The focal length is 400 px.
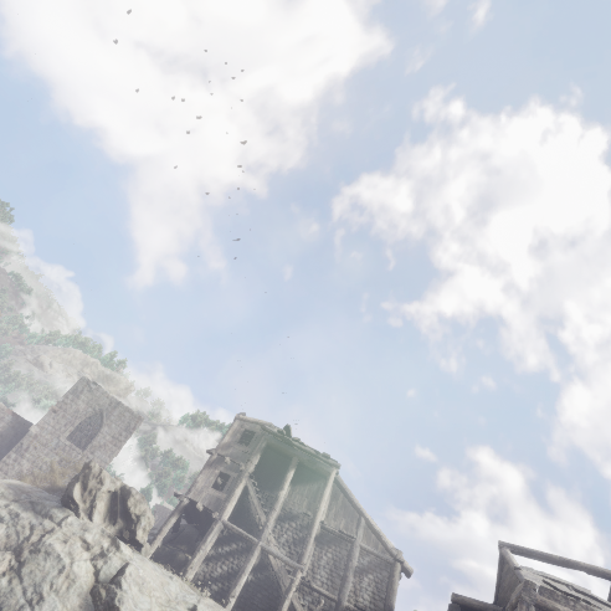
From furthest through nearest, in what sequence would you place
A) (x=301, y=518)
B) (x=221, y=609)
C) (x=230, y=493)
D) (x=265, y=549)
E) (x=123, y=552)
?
(x=301, y=518), (x=230, y=493), (x=265, y=549), (x=221, y=609), (x=123, y=552)

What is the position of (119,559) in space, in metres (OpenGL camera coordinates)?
(-7.08, -9.62, -15.68)

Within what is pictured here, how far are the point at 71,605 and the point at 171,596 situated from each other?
143 inches

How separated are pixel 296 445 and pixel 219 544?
6.62 metres

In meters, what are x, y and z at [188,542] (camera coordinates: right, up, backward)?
(-6.55, -13.10, -22.91)

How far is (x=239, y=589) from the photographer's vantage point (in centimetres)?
1978

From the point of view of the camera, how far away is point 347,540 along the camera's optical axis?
23664 millimetres

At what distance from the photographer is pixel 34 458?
93.7ft

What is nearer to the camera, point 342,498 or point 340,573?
point 340,573

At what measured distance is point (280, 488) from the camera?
2305 centimetres

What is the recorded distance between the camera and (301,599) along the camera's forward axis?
21.7 metres

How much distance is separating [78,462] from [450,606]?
83.9 ft

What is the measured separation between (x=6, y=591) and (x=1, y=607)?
55 centimetres

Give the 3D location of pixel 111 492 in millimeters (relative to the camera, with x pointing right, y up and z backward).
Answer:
(-8722, -8323, -18278)

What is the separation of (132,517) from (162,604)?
12.0ft

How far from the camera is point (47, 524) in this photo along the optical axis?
1653 cm

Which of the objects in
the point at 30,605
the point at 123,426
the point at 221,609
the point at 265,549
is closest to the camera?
the point at 30,605

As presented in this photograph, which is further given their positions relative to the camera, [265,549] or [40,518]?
[265,549]

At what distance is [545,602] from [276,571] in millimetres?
12712

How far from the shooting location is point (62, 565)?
15.0m

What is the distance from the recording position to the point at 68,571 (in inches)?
585

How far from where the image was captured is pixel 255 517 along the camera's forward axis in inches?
935

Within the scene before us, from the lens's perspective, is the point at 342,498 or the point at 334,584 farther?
the point at 342,498
